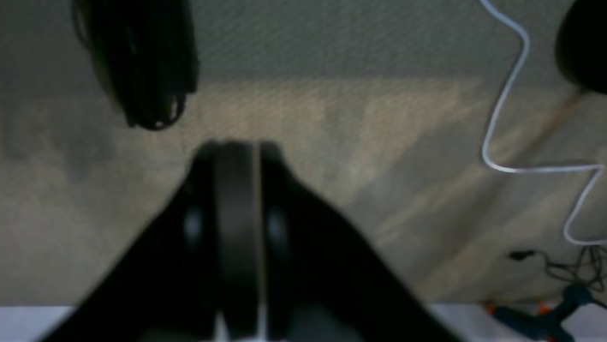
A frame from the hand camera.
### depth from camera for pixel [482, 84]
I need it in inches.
24.3 inches

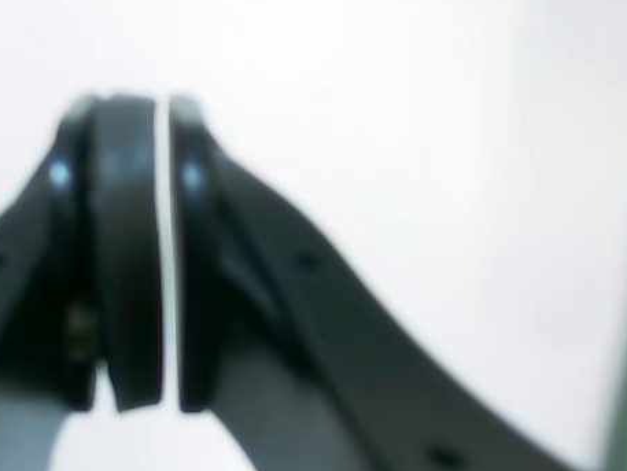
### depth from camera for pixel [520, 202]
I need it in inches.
13.8 inches

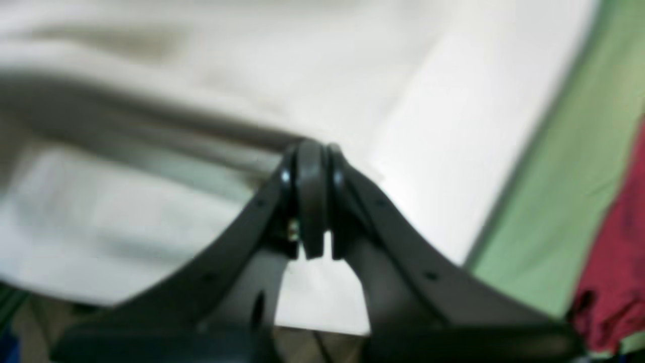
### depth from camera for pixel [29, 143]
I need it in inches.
5.6 inches

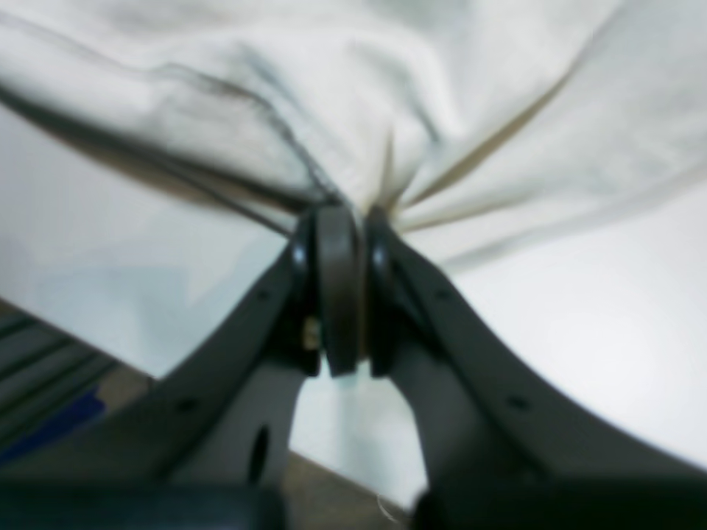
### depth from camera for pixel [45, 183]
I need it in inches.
4.9 inches

